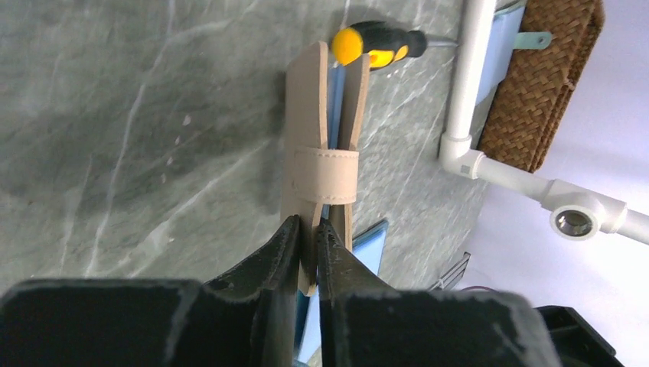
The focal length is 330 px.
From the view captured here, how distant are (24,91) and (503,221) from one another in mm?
848

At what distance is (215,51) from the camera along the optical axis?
15.4 centimetres

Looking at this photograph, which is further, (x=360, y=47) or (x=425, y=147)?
(x=425, y=147)

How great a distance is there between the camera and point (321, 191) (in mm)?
133

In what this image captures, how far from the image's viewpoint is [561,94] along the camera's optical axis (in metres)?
0.526

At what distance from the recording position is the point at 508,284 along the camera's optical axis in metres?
0.782

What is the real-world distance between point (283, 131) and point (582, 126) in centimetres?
70.1

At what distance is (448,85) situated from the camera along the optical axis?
1.194 ft

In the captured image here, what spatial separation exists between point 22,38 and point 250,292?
11.3cm

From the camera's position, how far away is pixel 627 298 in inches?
25.21

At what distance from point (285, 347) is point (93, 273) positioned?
11.4 centimetres

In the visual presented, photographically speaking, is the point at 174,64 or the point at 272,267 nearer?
the point at 272,267

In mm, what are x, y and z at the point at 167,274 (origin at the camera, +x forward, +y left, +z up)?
(179, 85, -49)

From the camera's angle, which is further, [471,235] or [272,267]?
[471,235]

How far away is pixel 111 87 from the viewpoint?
0.128 m

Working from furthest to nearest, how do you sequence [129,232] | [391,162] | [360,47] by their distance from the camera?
[391,162], [360,47], [129,232]

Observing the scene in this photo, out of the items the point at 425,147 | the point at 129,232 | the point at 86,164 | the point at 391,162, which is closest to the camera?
the point at 86,164

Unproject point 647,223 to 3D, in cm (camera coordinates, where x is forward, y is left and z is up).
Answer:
(30.2, -29.9, -3.5)

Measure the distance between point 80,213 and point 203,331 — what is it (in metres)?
0.132

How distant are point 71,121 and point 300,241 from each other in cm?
9.7

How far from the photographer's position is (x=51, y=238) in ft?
0.429

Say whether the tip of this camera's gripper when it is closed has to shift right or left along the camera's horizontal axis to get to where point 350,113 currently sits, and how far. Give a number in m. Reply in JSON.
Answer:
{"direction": "right", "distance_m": 0.018}

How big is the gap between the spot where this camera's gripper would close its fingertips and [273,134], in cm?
7.3

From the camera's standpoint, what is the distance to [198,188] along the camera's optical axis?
0.570 ft

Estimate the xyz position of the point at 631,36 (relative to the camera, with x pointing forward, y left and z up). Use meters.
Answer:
(0.586, -0.550, 0.267)

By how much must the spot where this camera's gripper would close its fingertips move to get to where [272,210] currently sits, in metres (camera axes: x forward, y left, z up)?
(0.074, 0.029, 0.001)

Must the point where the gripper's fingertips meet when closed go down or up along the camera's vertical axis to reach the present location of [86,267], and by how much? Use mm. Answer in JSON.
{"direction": "down", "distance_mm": 19}
